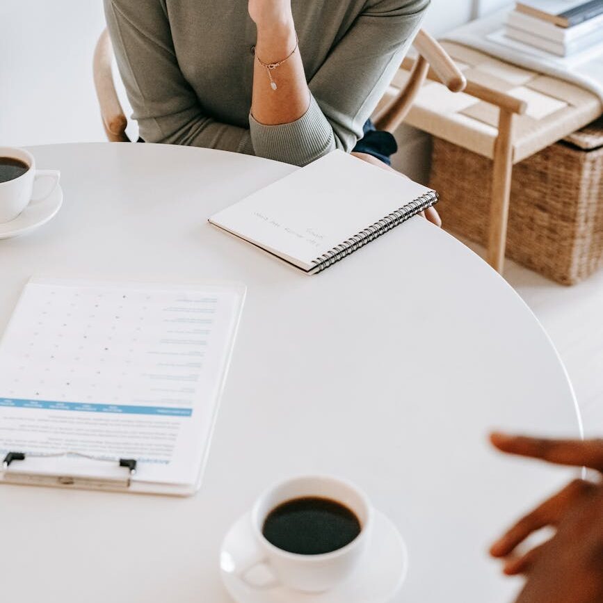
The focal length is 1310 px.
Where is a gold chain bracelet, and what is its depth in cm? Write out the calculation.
Pixel: (275, 65)
Endpoints: (267, 72), (298, 38)
Size in pixels = √((298 - 267)² + (72 - 38)²) = 46 px
Physical size ≈ 5.3 cm
Distance = focal length × physical size / size in pixels = 1310 × 5.3 / 46 = 150.9 cm
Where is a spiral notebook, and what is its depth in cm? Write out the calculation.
Pixel: (325, 211)
Endpoints: (213, 223), (434, 192)
Size in pixels = √((434 - 213)² + (223 - 192)²) = 223 px
Physical size ≈ 23.1 cm
Distance = focal length × physical size / size in pixels = 1310 × 23.1 / 223 = 135.7 cm
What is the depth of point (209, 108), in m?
1.689
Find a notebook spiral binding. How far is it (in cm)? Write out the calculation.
Pixel: (373, 231)
Endpoints: (309, 271), (436, 193)
Size in pixels = √((436 - 309)² + (271 - 193)²) = 149 px
Physical size ≈ 14.9 cm
Distance = focal length × physical size / size in pixels = 1310 × 14.9 / 149 = 131.0 cm
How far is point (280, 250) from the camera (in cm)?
130.7
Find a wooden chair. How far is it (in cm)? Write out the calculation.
Pixel: (382, 115)
Endpoints: (98, 93), (462, 76)
Size in pixels = √((462 - 98)² + (93 - 76)²) = 364 px
Physical size ≈ 49.9 cm
Distance = focal length × physical size / size in pixels = 1310 × 49.9 / 364 = 179.6 cm
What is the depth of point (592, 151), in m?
2.137
